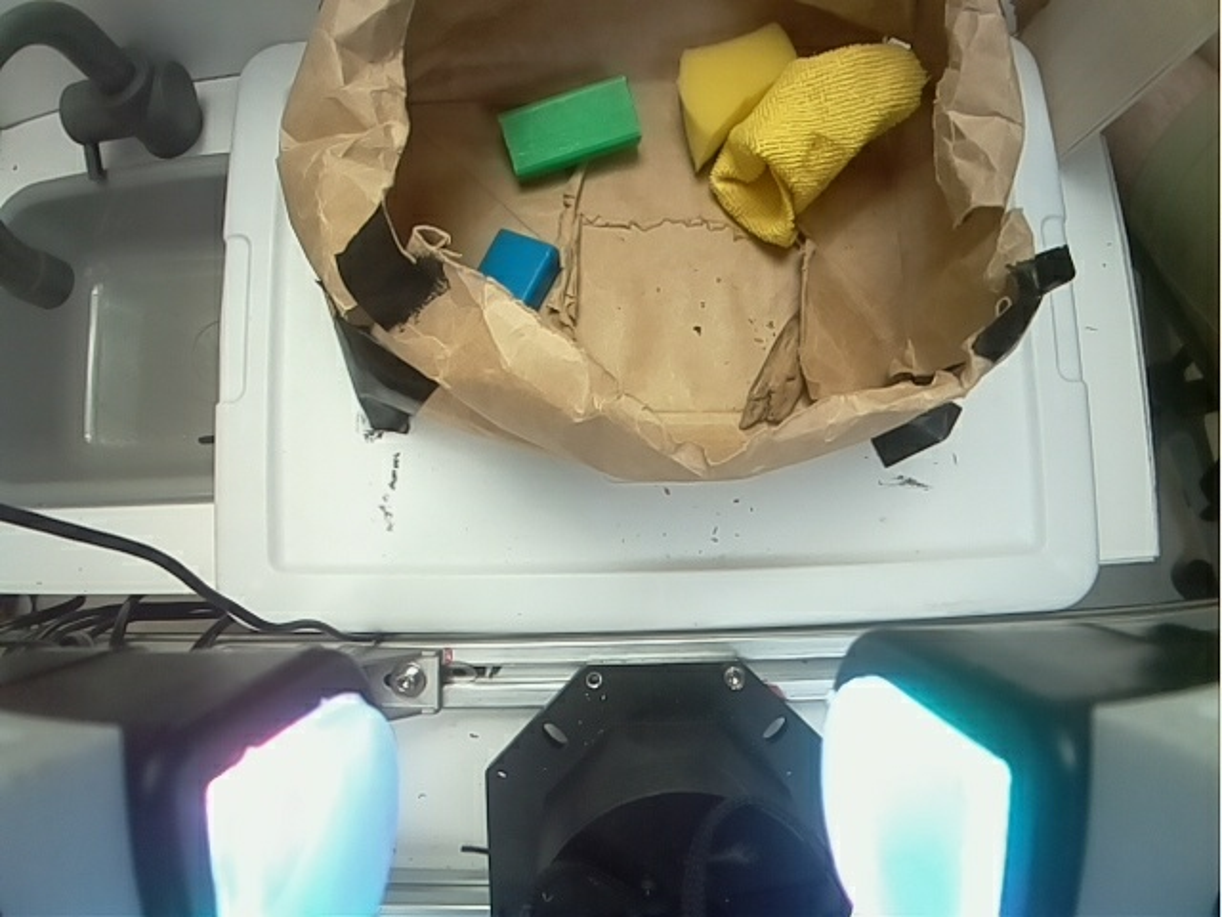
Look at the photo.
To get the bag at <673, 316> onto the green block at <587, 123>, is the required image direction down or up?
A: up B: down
A
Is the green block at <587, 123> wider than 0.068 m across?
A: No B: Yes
A
